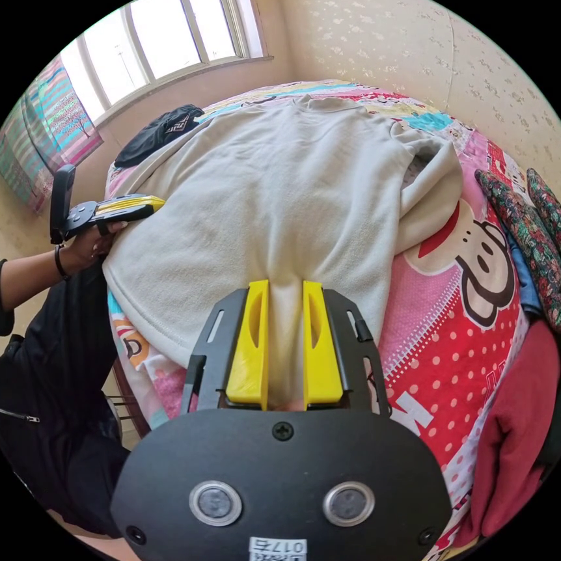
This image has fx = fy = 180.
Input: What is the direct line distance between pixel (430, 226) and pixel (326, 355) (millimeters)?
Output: about 206 millimeters
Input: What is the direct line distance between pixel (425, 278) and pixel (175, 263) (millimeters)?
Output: about 251 millimeters
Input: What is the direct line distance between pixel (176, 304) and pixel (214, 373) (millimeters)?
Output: about 103 millimeters
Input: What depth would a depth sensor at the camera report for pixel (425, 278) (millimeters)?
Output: about 152 millimeters
